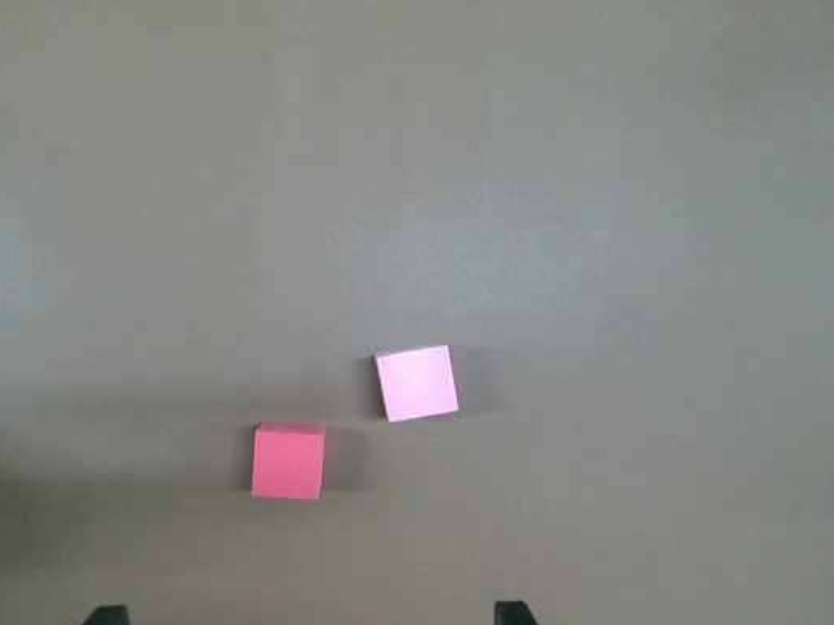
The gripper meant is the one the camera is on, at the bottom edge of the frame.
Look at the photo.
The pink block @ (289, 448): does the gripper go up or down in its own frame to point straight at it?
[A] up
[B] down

B

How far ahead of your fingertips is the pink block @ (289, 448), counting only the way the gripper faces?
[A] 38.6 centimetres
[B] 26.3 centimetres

A

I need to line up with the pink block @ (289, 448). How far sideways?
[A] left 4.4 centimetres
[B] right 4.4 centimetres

A

